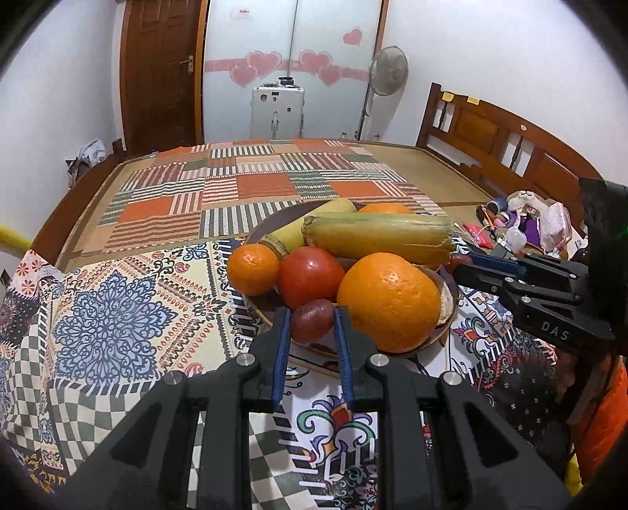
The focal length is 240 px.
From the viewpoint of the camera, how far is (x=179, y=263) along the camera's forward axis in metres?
0.21

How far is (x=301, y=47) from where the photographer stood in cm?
143.2

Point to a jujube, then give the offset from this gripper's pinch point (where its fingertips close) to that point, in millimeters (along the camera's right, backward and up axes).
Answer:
[312, 320], offset (-1, 15, 2)

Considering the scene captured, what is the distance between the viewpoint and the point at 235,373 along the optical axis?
2.66 inches

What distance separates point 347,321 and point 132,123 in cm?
286.3

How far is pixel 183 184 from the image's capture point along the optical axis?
0.72 metres

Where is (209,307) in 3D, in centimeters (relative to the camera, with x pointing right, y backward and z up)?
(-8.7, -18.2, -4.5)

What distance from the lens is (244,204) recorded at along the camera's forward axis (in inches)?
25.50

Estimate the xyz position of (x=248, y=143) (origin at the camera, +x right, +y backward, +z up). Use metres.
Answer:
(-0.333, -1.089, 0.548)

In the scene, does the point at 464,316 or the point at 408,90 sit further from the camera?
the point at 408,90

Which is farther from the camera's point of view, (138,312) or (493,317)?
(493,317)

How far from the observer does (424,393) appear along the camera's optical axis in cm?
6.1

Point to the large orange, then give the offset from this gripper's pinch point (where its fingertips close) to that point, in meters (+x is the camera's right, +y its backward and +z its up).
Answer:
(389,300), offset (0.038, 0.012, 0.010)

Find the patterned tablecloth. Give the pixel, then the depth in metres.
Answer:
(118,314), 0.157 metres

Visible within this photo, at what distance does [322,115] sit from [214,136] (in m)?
0.96

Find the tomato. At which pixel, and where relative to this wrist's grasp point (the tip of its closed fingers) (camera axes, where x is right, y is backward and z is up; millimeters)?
(310, 277), offset (-2, -21, 19)

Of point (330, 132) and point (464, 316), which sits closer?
point (464, 316)

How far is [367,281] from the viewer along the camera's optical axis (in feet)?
0.42

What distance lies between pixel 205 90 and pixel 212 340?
2021mm

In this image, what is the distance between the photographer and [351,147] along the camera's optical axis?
1.21 meters

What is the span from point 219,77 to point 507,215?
2085 millimetres
